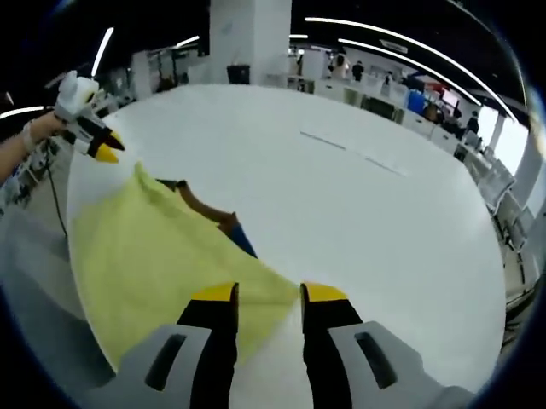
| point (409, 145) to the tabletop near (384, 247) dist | 544 mm |
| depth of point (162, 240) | 199 mm |
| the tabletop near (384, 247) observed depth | 203 mm |
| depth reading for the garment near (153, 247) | 191 mm |
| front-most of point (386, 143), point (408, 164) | point (408, 164) |
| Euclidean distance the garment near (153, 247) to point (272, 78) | 3118 mm |
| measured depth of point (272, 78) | 2460 mm |
